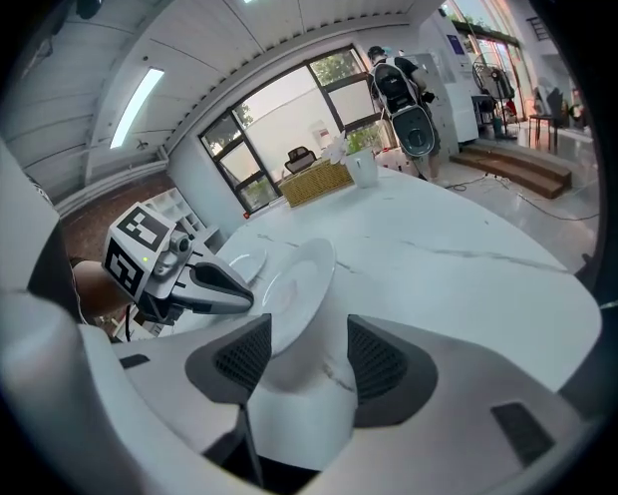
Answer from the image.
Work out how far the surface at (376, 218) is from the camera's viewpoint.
23 centimeters

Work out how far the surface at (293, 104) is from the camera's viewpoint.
212 centimeters

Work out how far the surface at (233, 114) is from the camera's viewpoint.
220 centimeters

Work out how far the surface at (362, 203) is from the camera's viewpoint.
30 centimeters

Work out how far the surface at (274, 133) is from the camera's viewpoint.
246 centimeters

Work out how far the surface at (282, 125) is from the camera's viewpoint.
236 centimeters

